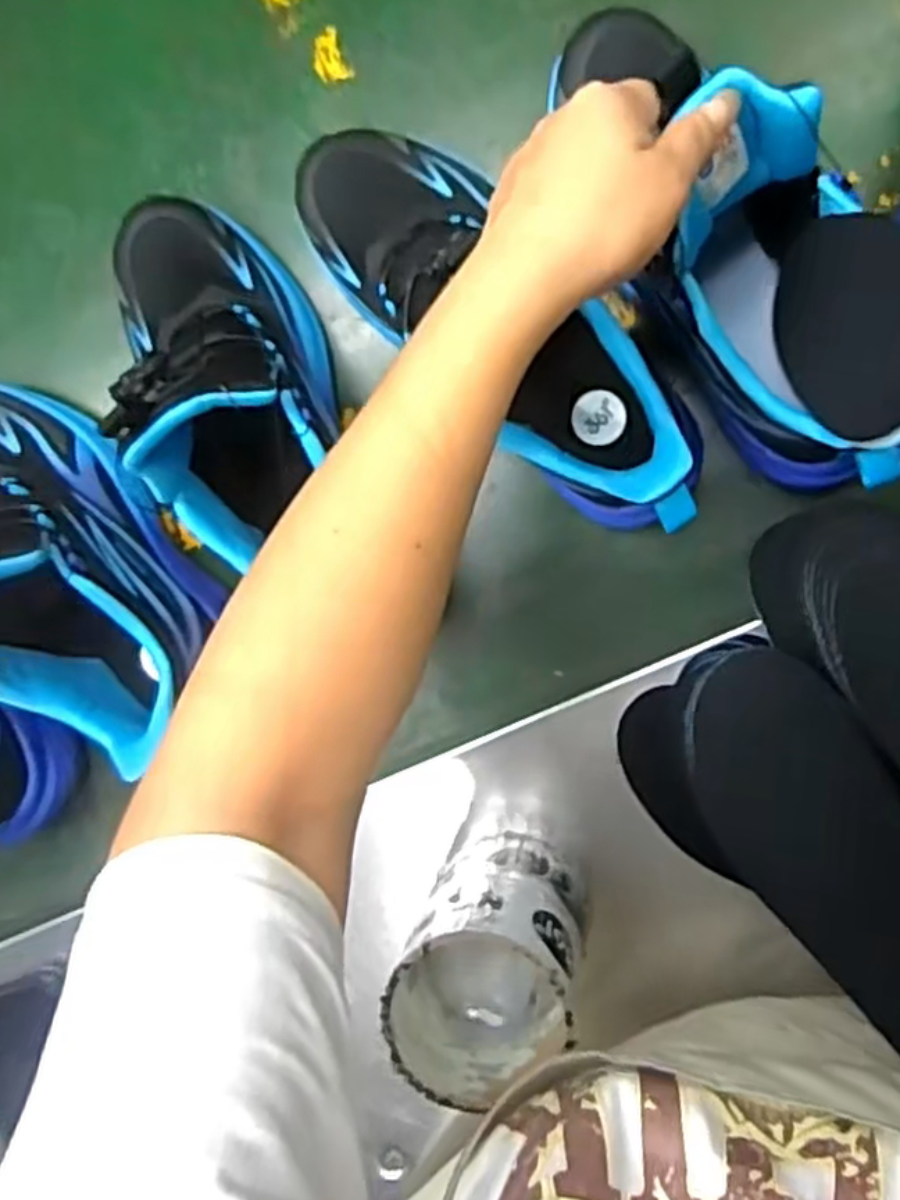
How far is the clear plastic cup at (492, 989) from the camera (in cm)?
45.6
